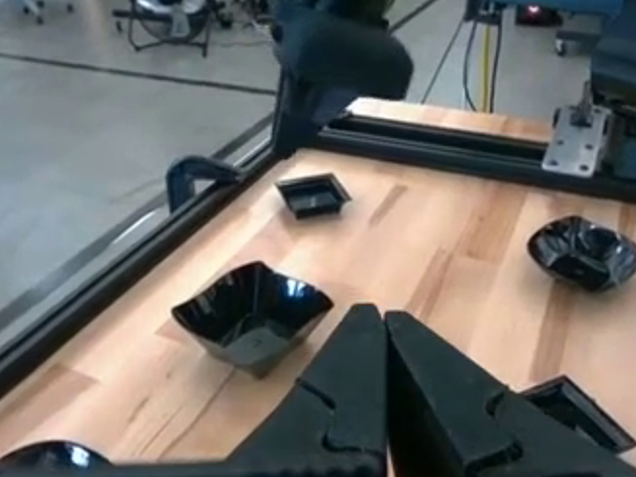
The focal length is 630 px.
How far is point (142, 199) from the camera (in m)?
2.461
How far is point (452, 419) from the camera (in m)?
0.069
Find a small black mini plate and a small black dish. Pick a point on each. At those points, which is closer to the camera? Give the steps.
Small black mini plate: pixel (316, 197), depth ~ 61.9 cm
Small black dish: pixel (259, 308), depth ~ 45.6 cm
Compare the depths: 45.6 < 61.9
Closer to the camera: small black dish
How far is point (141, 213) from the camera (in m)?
2.373
